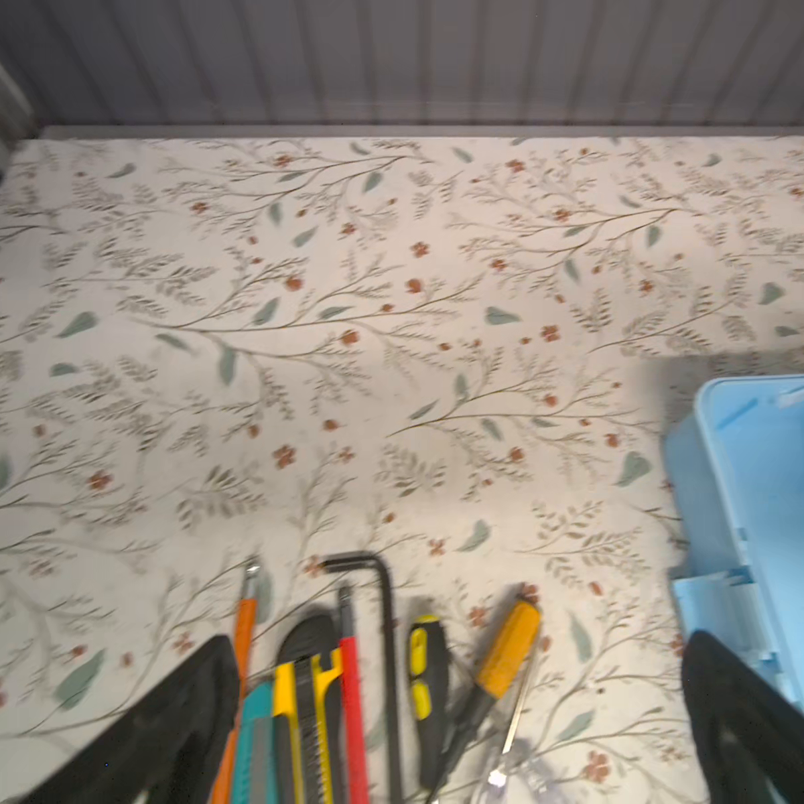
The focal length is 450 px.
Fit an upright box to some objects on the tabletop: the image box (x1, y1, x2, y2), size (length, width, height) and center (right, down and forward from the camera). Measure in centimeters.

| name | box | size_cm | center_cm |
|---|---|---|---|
| yellow black utility knife | [407, 615, 449, 790] | [8.0, 2.1, 2.2] | [1.5, 16.5, 27.0] |

